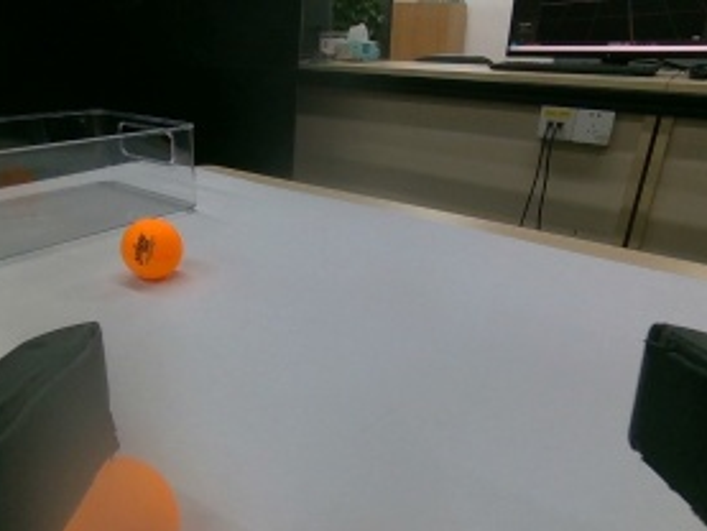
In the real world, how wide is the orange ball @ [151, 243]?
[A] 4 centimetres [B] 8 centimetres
A

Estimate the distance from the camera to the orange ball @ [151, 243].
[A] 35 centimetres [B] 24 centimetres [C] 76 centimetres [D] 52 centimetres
A

